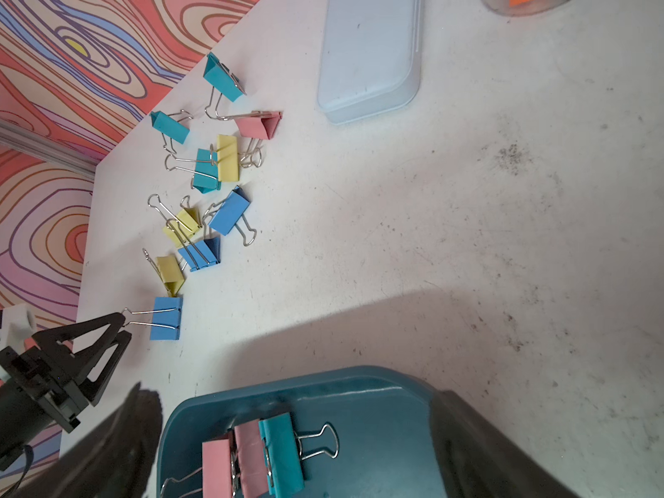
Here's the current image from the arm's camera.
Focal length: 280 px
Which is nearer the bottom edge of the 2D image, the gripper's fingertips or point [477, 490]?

point [477, 490]

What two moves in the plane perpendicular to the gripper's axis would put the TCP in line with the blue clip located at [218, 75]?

0.110 m left and 0.114 m up

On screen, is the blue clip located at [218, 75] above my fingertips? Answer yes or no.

yes

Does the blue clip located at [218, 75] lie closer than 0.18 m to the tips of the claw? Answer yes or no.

no

